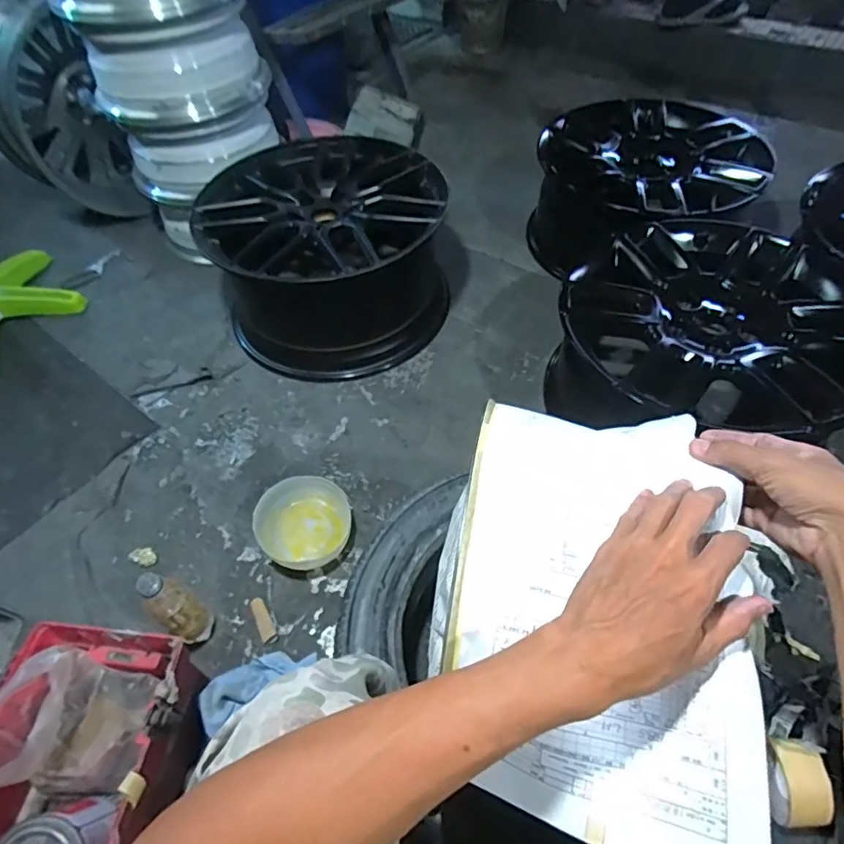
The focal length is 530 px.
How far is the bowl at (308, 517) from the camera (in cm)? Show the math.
Endpoints: (252, 523), (352, 523)
Actual span ≈ 17.0 cm
Apparent span = 352 - 252 = 100 px
Depth = focal length * actual span / apparent span = 530 * 17.0 / 100 = 90.1 cm
